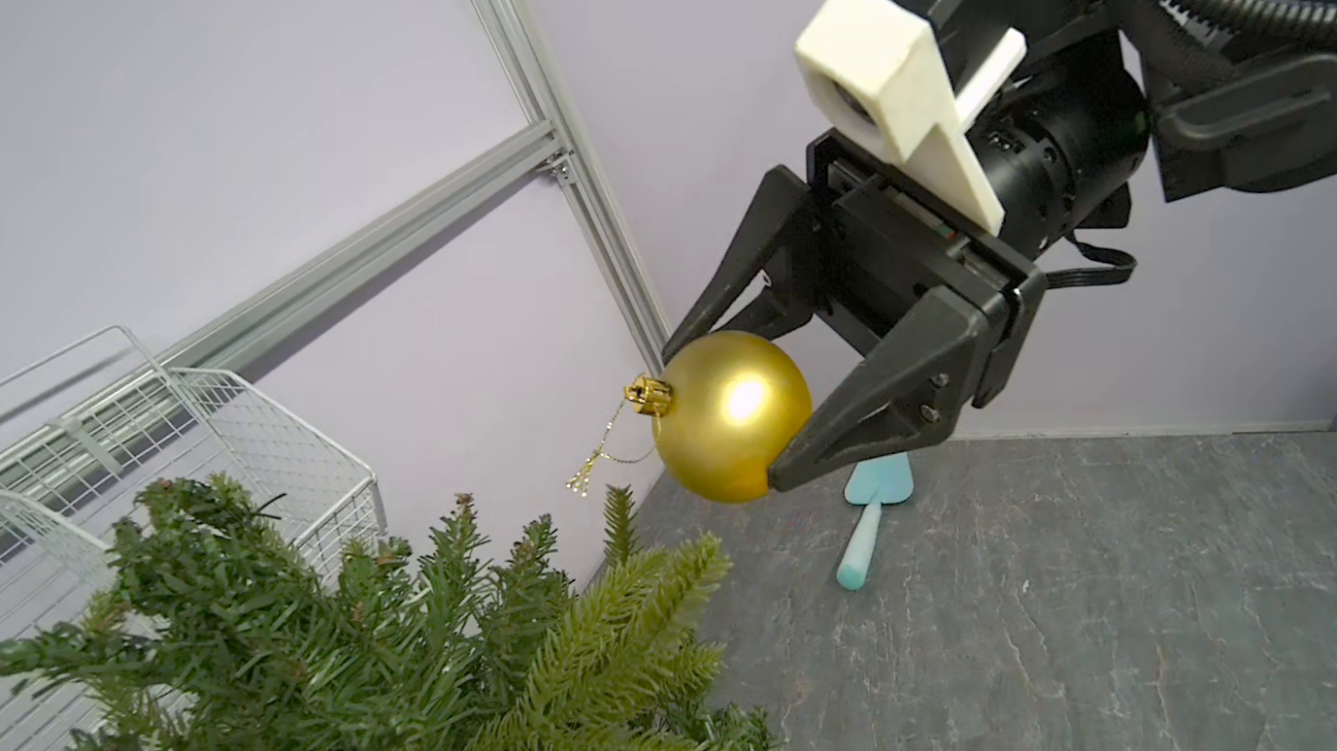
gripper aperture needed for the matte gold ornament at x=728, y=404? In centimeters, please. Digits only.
5.3

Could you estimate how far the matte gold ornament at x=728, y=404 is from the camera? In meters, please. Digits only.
0.208

